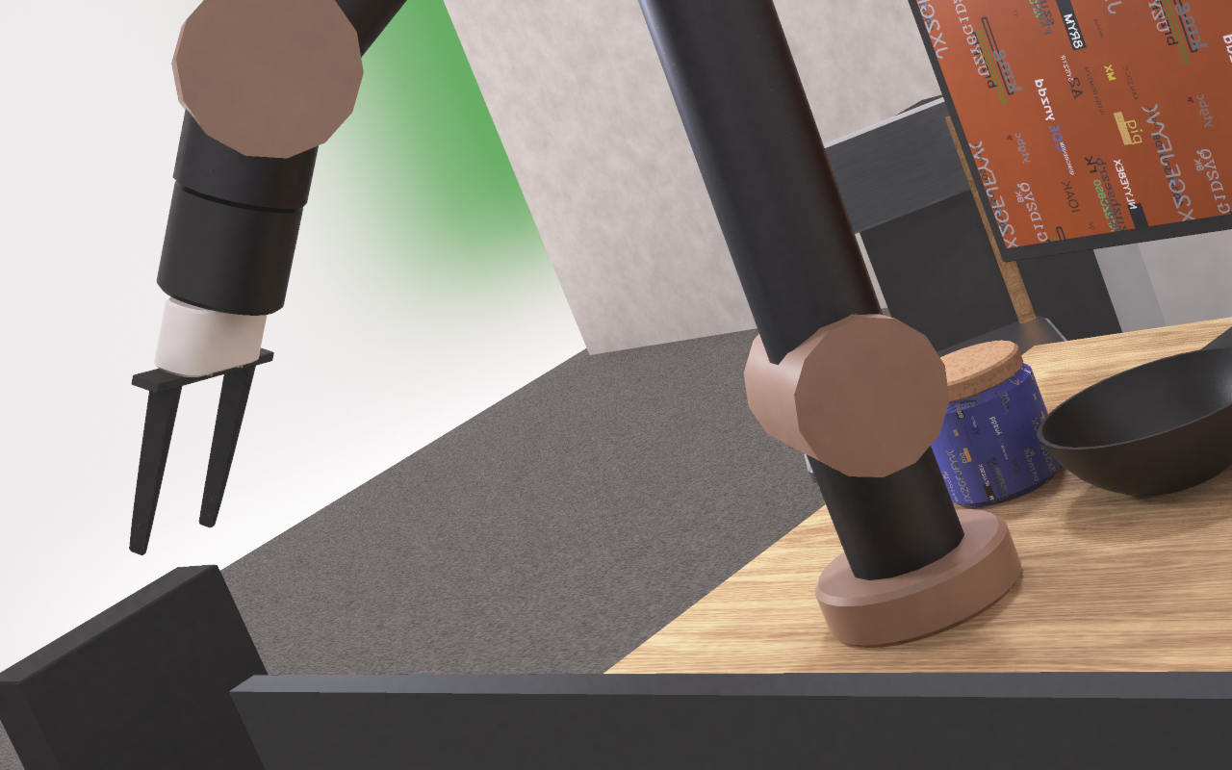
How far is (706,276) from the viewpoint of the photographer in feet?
21.34

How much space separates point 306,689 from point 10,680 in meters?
2.74

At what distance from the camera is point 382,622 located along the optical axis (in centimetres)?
499.8

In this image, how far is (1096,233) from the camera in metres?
1.62

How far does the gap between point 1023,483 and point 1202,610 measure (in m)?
0.29

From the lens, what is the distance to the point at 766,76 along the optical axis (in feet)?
4.09

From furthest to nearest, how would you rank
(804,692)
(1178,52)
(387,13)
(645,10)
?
1. (1178,52)
2. (645,10)
3. (387,13)
4. (804,692)

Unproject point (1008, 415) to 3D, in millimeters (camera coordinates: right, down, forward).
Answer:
(268, 21, 1451)

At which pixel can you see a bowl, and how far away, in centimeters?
(1145, 414), 144.8 centimeters

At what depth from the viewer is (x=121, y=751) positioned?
3.86 metres

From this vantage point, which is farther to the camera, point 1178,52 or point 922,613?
point 1178,52

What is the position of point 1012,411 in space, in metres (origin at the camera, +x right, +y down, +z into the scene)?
(0.271, 0.018, 1.452)

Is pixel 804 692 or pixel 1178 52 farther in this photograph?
pixel 1178 52

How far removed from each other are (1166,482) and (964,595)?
0.16 m

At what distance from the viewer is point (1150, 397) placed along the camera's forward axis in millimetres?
1451

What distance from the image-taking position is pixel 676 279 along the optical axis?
260.16 inches

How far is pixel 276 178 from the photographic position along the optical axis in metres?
1.16

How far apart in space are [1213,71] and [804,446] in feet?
1.46
